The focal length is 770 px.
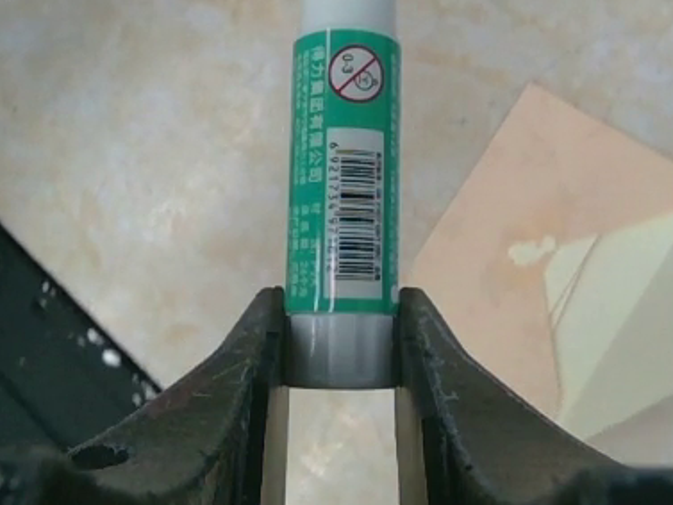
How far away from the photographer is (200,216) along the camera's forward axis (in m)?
0.471

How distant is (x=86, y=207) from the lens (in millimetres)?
489

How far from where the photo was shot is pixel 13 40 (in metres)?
0.516

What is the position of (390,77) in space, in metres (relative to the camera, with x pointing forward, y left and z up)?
(0.131, -0.009, 0.030)

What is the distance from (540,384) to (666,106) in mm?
168

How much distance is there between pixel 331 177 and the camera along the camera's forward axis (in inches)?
4.95

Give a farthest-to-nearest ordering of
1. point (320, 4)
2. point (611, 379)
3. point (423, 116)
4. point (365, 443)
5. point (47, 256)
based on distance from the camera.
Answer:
point (47, 256)
point (423, 116)
point (611, 379)
point (320, 4)
point (365, 443)

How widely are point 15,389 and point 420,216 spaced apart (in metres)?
0.265

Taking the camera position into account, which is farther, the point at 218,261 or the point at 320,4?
the point at 218,261

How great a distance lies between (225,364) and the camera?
10.4cm

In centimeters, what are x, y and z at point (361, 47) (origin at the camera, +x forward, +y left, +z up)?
(12.9, -0.4, 3.5)

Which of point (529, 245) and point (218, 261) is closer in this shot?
point (529, 245)

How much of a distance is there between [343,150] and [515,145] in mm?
323

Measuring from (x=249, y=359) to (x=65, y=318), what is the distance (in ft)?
1.341

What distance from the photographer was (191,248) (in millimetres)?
469

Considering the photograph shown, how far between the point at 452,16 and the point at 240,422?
402mm

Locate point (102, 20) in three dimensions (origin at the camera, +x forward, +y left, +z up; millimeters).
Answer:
(502, 153, 153)

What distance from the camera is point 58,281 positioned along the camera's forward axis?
487 mm

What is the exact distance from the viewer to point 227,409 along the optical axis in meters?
0.089

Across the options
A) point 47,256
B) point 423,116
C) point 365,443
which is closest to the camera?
point 365,443

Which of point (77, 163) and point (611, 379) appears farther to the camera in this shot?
point (77, 163)

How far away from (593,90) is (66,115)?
0.328m

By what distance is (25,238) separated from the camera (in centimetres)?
49.6
